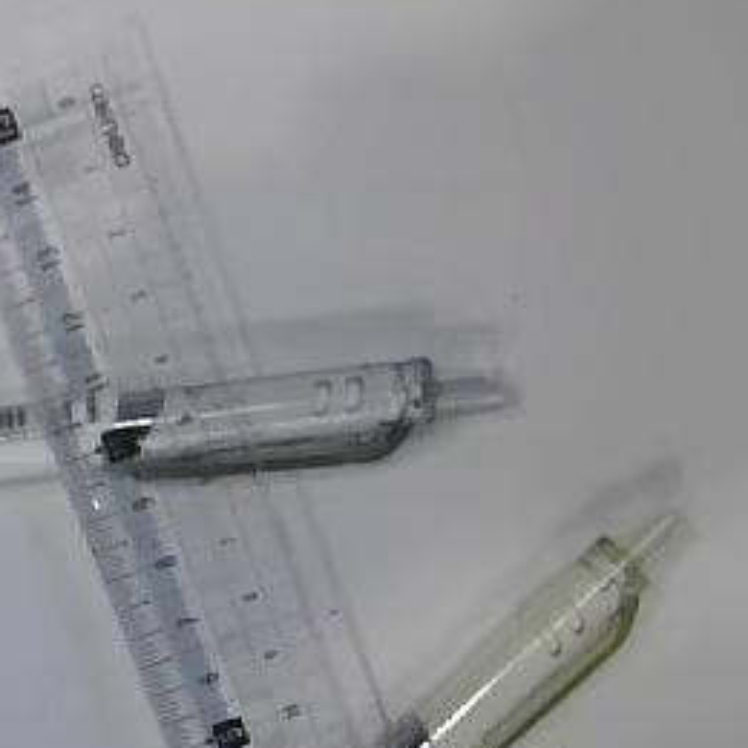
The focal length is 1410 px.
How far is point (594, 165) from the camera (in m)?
0.223
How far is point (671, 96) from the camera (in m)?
0.222
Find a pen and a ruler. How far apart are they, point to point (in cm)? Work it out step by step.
Pen: pixel (571, 625), depth ≈ 22.8 cm
Ruler: pixel (67, 171), depth ≈ 22.1 cm
Gap across the image ≈ 10.8 cm
Depth gap = 22.8 - 22.1 = 0.7 cm
Total distance = sqrt(gap across the image^2 + depth gap^2) = sqrt(10.8^2 + 0.7^2) = 10.8 cm
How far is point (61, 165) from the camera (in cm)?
22.1
